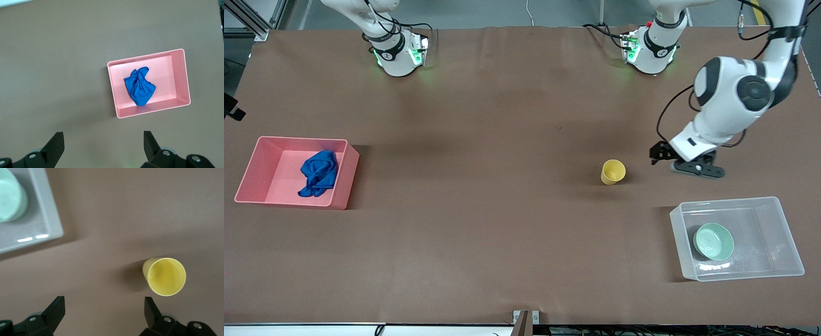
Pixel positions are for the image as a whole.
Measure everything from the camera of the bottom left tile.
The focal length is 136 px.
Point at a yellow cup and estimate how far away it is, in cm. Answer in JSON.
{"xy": [166, 276], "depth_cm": 31.3}
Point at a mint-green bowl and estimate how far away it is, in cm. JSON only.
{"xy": [9, 199], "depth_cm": 31.9}
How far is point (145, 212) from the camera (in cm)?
33.0
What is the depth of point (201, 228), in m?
0.336
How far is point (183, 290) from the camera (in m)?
0.350
